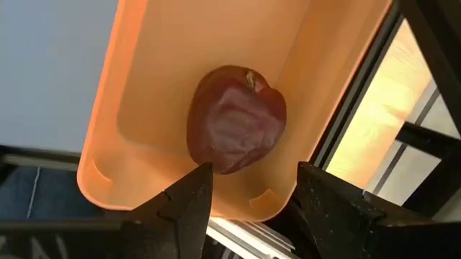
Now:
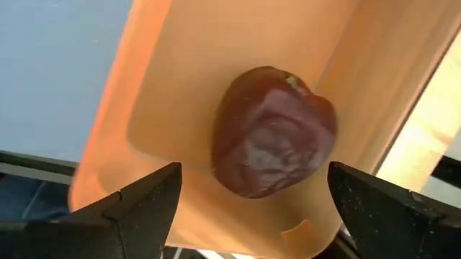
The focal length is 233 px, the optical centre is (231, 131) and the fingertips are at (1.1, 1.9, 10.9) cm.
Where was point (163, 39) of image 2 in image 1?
[140, 42]
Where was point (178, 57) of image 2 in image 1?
[155, 57]
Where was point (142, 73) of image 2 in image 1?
[124, 73]
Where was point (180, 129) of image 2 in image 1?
[159, 119]
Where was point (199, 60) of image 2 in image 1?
[172, 58]
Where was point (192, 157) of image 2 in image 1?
[172, 142]
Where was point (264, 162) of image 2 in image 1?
[227, 145]
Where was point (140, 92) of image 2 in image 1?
[124, 90]
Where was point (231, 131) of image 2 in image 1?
[199, 122]
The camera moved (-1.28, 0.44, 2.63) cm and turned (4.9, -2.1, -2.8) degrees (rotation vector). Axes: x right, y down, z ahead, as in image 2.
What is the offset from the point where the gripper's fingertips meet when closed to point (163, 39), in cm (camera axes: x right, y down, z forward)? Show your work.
Same point in image 1: (140, 42)
Lens distortion: small
Corrected for the turn = (140, 42) rotated by (-4.9, 2.1, 2.8) degrees = (156, 61)
Parallax in y = 61 - 39 = 22 px
Pixels from centre = 61 - 131 = -70 px
Depth = (focal length · move down - pixels from centre · move ahead) / parallax = (233 · 0.44 - (-70) · 2.63) / 22 = (102.52 - (-184.1)) / 22 = 286.62 / 22 = 13.0 cm
Right of the camera = (x - centre x) · depth / focal length = (163 - 231) · 13.0 / 233 = -3.8 cm
Down from the camera = (y - centre y) · depth / focal length = (39 - 131) · 13.0 / 233 = -5.1 cm
From the fingertips = (right, down, depth) - fingertips = (-3.8, -5.1, 13.0) - (1.1, 1.9, 10.9) = (-4.9, -7.0, 2.1) cm
Between the fingers? no
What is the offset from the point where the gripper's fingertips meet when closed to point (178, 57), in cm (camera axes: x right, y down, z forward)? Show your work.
Same point in image 1: (155, 57)
Lens distortion: small
Corrected for the turn = (155, 57) rotated by (-4.9, 2.1, 2.8) degrees = (169, 76)
Parallax in y = 76 - 57 = 19 px
Pixels from centre = 76 - 131 = -55 px
Depth = (focal length · move down - pixels from centre · move ahead) / parallax = (233 · 0.44 - (-55) · 2.63) / 19 = (102.52 - (-144.65)) / 19 = 247.17 / 19 = 13.0 cm
Right of the camera = (x - centre x) · depth / focal length = (178 - 231) · 13.0 / 233 = -3.0 cm
Down from the camera = (y - centre y) · depth / focal length = (57 - 131) · 13.0 / 233 = -4.1 cm
From the fingertips = (right, down, depth) - fingertips = (-3.0, -4.1, 13.0) - (1.1, 1.9, 10.9) = (-4.1, -6.0, 2.1) cm
Between the fingers? no
